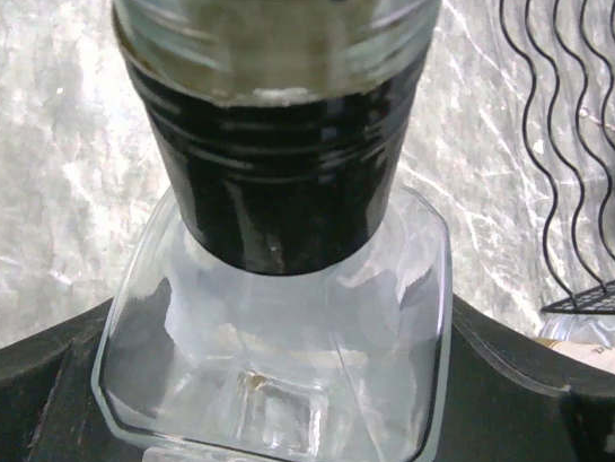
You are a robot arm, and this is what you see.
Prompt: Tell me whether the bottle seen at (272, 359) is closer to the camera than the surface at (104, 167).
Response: Yes

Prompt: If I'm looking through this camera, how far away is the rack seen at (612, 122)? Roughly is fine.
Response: 45 cm

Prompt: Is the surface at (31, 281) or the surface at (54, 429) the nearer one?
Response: The surface at (54, 429)

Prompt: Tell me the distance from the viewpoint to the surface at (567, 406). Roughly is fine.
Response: 5 cm

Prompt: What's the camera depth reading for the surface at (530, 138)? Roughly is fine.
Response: 40 cm

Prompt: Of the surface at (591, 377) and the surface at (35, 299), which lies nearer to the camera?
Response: The surface at (591, 377)

